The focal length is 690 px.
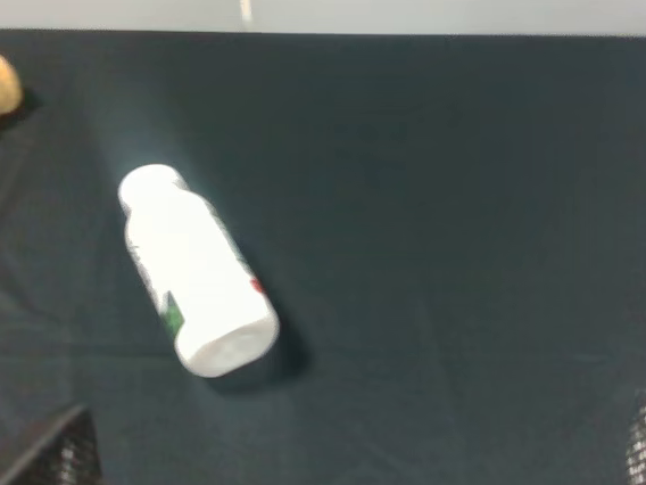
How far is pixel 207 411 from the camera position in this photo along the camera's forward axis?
37.6 centimetres

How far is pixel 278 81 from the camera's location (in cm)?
57.9

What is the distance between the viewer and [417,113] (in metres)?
0.551

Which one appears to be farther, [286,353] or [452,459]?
[286,353]

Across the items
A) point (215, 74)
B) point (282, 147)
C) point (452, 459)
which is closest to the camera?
point (452, 459)

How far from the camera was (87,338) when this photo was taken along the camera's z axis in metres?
0.409

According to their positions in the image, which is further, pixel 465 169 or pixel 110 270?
pixel 465 169

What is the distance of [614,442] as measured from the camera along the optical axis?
1.195 ft

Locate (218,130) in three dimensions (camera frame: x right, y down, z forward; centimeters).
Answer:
(-8.0, -8.6, 53.6)

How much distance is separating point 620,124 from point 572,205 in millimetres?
106

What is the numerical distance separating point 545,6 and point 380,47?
0.151 metres

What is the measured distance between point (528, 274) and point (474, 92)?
0.635 feet

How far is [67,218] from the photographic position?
1.553ft

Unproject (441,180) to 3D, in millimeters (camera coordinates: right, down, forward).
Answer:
(86, -45, 499)

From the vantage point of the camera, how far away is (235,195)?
0.489 metres

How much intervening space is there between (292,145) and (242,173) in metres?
0.048

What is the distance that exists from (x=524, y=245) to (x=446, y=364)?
0.111 metres

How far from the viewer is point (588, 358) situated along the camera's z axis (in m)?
0.399

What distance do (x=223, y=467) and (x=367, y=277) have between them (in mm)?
148

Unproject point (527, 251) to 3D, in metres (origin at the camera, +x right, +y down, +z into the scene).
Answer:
(0.134, 0.006, 0.454)

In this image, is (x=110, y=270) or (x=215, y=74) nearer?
(x=110, y=270)

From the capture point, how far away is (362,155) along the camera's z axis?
20.38 inches

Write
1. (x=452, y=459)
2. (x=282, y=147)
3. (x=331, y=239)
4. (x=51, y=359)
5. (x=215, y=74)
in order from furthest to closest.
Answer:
(x=215, y=74), (x=282, y=147), (x=331, y=239), (x=51, y=359), (x=452, y=459)
